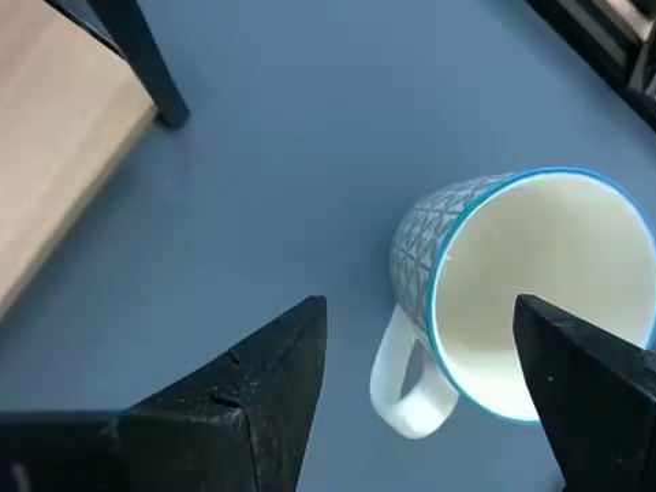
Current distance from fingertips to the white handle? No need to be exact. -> 0.07 m, roughly.
